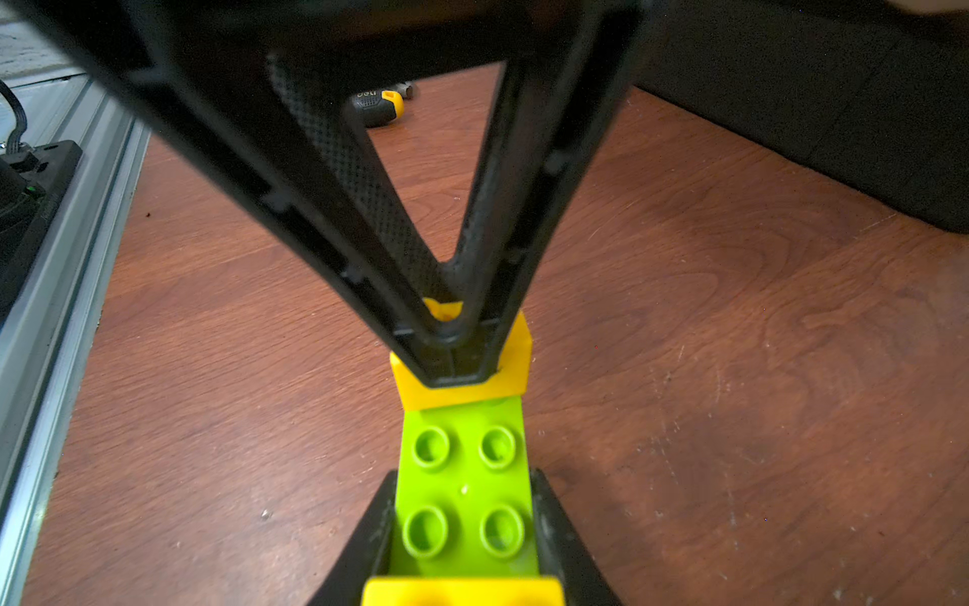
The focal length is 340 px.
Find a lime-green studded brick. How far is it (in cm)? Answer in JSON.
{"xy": [462, 533], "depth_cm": 7.6}
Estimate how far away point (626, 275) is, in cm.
19.4
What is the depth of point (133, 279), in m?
0.223
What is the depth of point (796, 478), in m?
0.129
